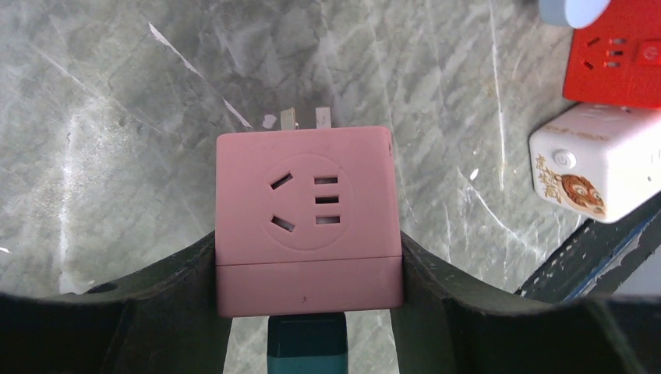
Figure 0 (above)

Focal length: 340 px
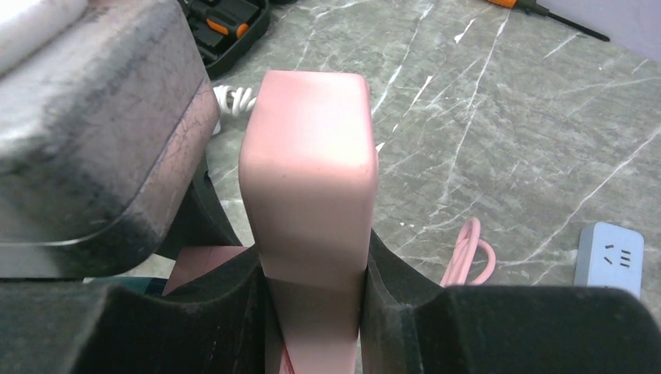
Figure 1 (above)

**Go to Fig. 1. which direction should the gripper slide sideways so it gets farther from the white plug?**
Left.

